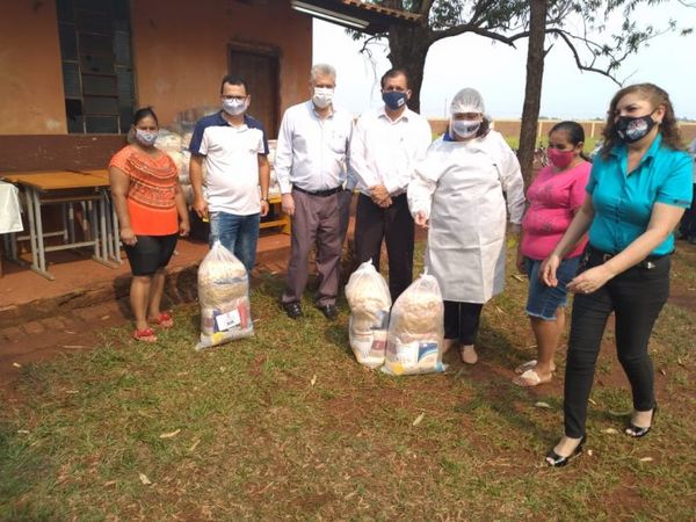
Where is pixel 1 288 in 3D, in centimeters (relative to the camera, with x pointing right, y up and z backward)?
(-265, -21, -432)

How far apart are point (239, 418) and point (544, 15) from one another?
674 cm

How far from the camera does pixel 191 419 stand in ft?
9.66

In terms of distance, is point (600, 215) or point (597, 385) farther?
point (597, 385)

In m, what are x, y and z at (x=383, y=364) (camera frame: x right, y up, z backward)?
(0.22, -0.65, -3.55)

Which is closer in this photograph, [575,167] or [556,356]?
[575,167]

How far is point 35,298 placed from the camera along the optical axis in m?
4.12

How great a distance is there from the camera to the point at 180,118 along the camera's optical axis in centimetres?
661

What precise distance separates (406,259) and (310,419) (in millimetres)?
1507

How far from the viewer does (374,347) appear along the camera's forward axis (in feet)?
11.6

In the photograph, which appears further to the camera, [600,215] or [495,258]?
[495,258]

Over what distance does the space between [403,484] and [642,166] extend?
170 cm

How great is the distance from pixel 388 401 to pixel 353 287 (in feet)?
2.42

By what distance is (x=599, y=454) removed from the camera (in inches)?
109

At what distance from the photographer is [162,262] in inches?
151

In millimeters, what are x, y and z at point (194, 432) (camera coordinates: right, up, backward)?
(-773, -860, -2840)

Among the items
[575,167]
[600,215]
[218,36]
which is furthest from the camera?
[218,36]

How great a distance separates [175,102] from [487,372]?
4859 mm

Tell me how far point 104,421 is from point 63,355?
969mm

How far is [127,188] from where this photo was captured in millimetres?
3527

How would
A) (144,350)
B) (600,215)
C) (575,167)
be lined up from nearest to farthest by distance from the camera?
(600,215) < (575,167) < (144,350)

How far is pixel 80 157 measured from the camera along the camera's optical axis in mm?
5703

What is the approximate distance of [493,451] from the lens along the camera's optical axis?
2.78 metres
